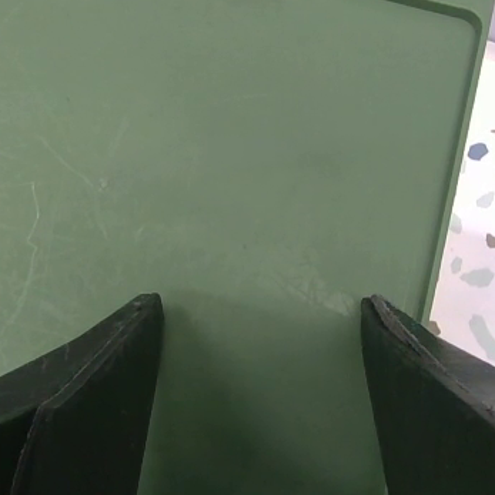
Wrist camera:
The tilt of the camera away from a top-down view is 12°.
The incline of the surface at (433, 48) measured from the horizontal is 2°.
